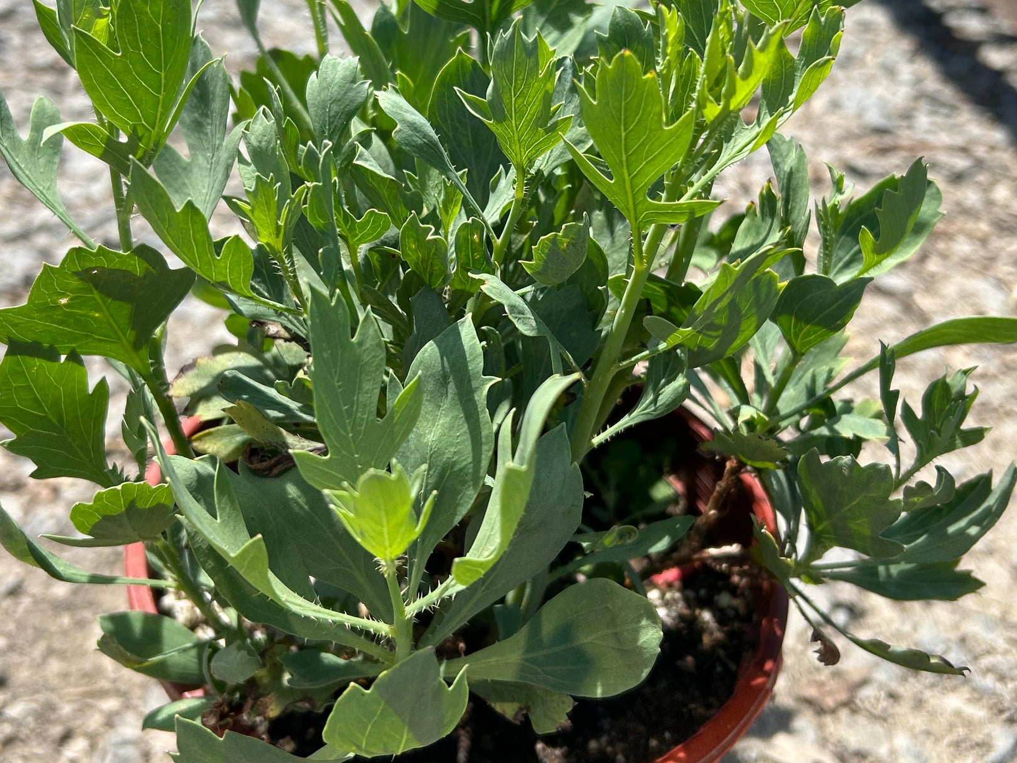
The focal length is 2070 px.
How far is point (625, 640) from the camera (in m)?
0.474
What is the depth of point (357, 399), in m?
0.434
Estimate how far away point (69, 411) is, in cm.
50.0
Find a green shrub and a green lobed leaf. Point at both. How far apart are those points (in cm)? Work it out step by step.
Green shrub: at (487, 246), depth ≈ 52.6 cm
Green lobed leaf: at (448, 433), depth ≈ 46.0 cm
Gap in the image plane ≈ 4.1 cm
Depth gap = 52.6 − 46.0 = 6.6 cm
Straight-line distance = √(gap in the image plane² + depth gap²) = √(4.1² + 6.6²) = 7.8 cm
